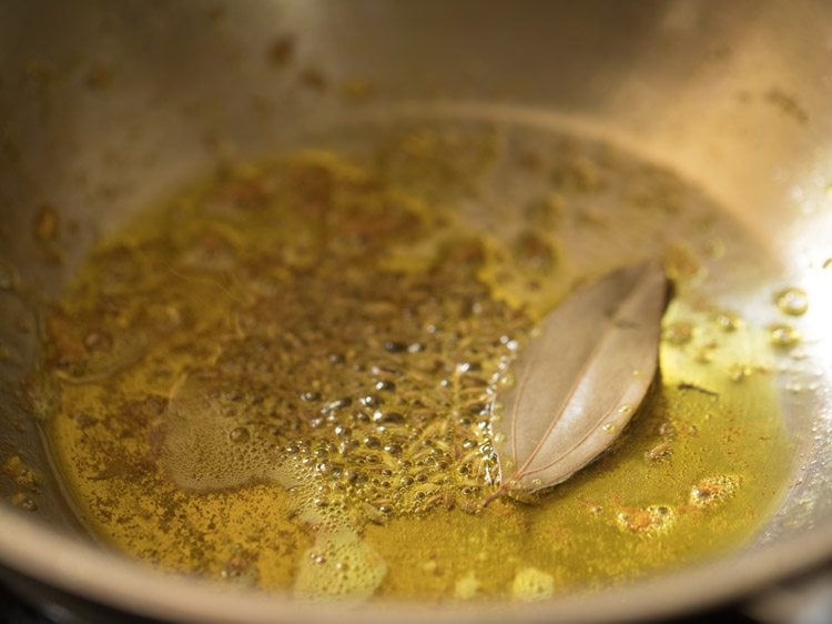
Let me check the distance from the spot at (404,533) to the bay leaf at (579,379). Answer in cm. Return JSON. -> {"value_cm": 5}
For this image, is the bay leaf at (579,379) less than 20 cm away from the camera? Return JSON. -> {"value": false}
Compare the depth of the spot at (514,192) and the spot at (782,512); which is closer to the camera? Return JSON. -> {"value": "spot at (782,512)"}
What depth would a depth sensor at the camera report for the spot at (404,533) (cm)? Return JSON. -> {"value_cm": 26}
